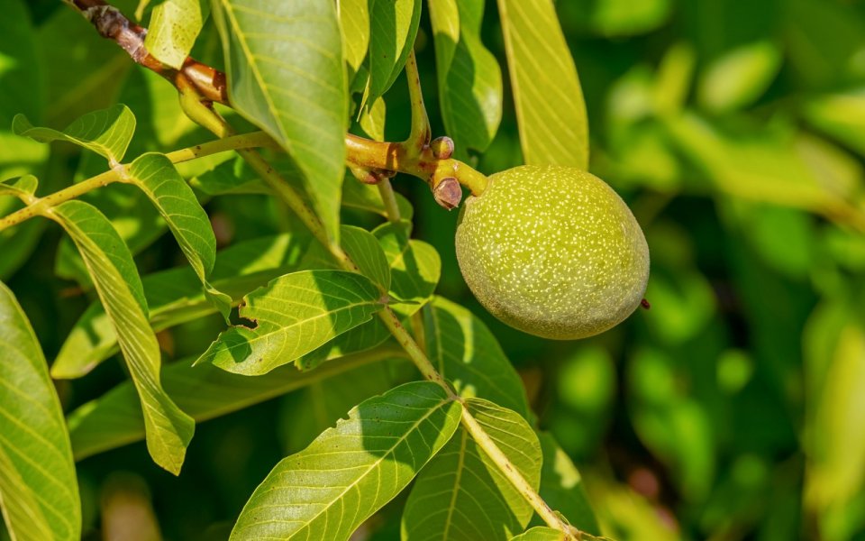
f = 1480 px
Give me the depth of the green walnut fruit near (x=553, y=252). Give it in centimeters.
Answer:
It's 34.6 centimeters away.
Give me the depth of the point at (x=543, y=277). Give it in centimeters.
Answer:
It's 34.5 centimeters away.
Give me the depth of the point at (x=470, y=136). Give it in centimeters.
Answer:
It's 39.8 centimeters away.
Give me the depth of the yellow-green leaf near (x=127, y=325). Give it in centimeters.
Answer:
It's 33.9 centimeters away.
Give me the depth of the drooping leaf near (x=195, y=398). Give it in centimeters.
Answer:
It's 41.4 centimeters away.
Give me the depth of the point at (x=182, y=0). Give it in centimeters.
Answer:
It's 33.9 centimeters away.
